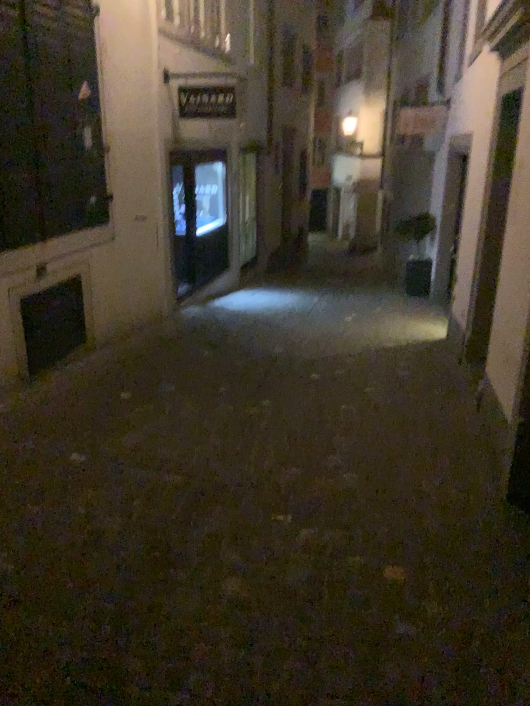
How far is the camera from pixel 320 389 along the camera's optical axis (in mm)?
4285

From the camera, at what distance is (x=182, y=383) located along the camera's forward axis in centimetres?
418

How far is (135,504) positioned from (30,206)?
256 centimetres

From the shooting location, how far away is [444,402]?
4148 millimetres

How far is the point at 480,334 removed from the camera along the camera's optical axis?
14.7 ft

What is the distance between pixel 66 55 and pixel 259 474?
3.50 meters

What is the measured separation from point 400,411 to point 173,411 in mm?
1544

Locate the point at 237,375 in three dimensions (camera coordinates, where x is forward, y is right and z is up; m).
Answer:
(4.42, -0.20, -0.23)

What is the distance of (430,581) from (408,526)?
1.29ft

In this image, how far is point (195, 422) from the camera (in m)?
3.83

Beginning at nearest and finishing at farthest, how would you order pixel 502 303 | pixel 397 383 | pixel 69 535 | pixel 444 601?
pixel 444 601 < pixel 69 535 < pixel 502 303 < pixel 397 383

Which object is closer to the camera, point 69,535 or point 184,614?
point 184,614

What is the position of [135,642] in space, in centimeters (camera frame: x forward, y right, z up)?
(193, -42, -98)

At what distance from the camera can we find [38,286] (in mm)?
4492

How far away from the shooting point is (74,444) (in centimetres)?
340

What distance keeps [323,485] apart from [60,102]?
3468 mm

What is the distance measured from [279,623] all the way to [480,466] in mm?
1719

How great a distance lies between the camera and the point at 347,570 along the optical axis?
232cm

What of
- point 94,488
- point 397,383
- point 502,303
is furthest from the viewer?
point 397,383

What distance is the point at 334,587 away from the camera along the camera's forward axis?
2.25m

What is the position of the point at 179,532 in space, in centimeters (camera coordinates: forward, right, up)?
(262, -38, -84)

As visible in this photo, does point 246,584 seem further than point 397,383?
No

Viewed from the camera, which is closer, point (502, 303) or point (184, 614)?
point (184, 614)
